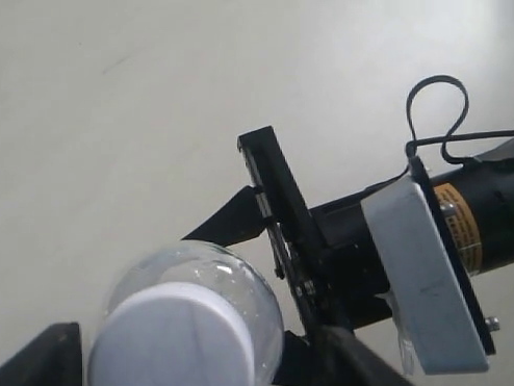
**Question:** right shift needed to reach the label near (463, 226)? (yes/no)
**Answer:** Yes.

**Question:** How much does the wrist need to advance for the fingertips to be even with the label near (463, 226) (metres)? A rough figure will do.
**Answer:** About 0.12 metres.

